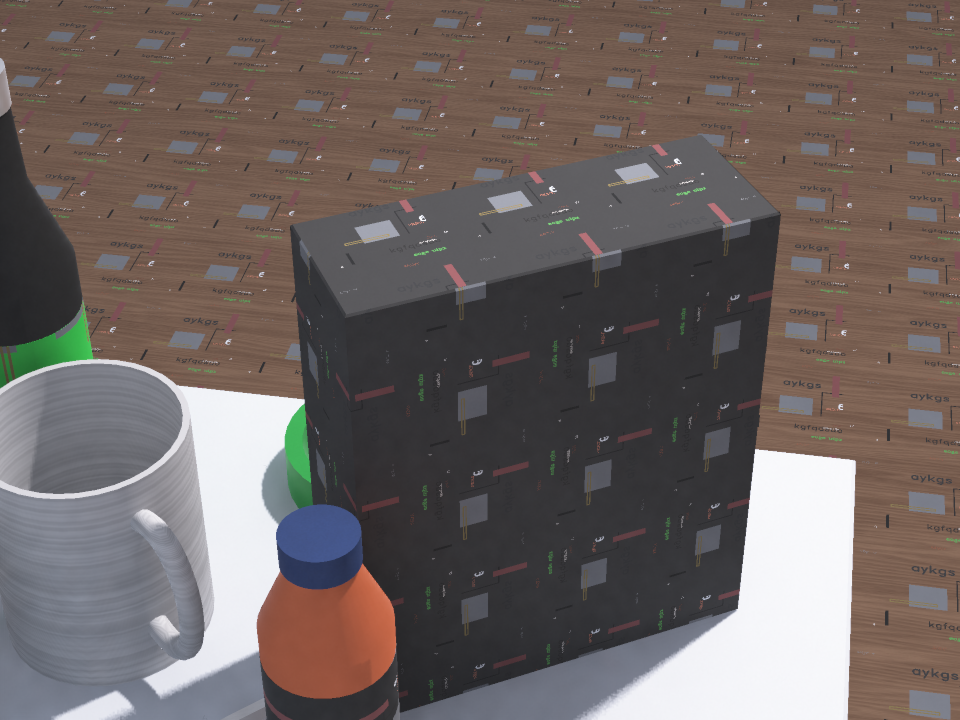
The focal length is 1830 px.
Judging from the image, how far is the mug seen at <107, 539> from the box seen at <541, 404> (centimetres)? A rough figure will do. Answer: 18
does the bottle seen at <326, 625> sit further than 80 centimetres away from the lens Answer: no
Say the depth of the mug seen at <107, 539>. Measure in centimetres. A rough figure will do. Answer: 73
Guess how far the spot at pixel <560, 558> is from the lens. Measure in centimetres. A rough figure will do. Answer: 75
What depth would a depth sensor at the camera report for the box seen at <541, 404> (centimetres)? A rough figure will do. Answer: 69
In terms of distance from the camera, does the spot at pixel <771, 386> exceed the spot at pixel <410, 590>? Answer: yes
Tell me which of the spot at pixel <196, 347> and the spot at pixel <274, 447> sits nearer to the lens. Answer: spot at pixel <274, 447>
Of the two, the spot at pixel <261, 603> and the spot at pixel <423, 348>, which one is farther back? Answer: spot at pixel <261, 603>
